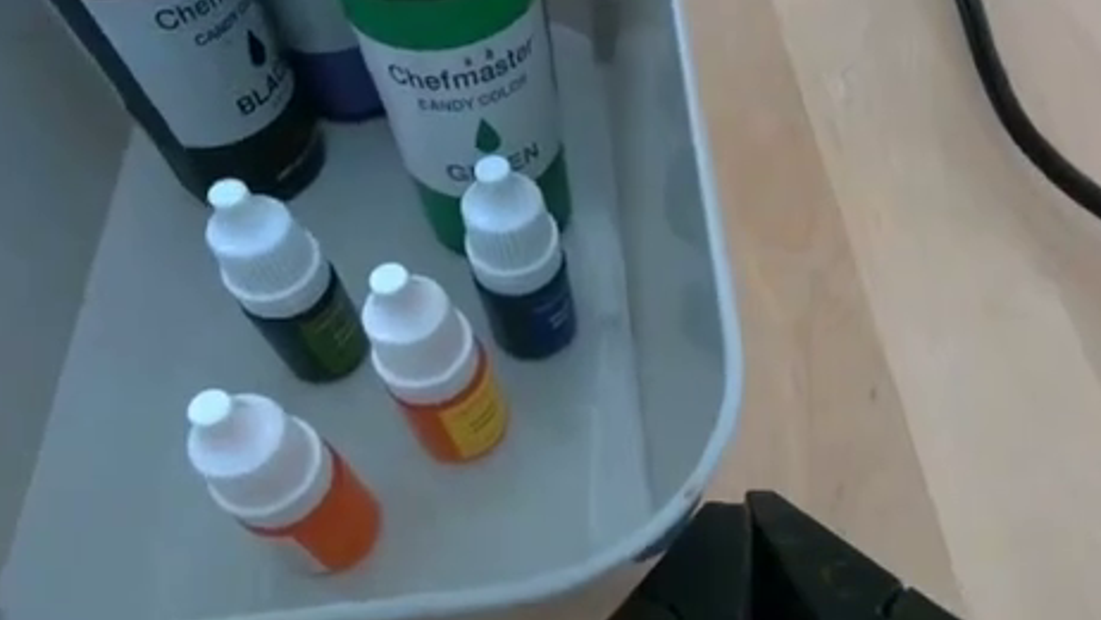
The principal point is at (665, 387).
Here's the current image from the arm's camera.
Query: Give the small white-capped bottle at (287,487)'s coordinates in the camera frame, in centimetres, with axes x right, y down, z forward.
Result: (-6.2, 1.6, 12.6)
